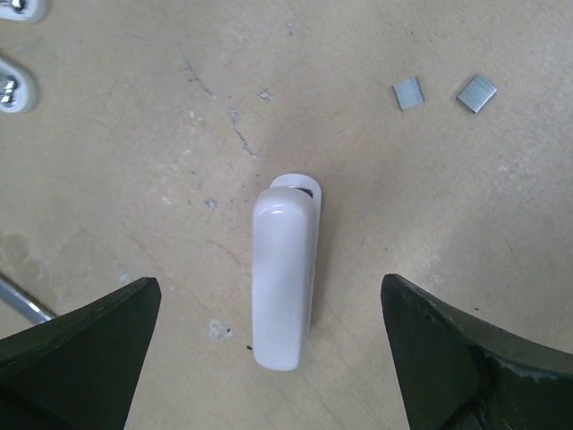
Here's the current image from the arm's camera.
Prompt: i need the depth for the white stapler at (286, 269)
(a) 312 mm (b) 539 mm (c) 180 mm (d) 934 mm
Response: (c) 180 mm

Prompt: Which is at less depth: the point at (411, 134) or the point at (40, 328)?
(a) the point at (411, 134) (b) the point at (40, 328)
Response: (b) the point at (40, 328)

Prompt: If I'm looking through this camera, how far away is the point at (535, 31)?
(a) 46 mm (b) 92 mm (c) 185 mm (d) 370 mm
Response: (c) 185 mm

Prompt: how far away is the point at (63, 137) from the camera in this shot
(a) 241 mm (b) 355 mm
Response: (a) 241 mm

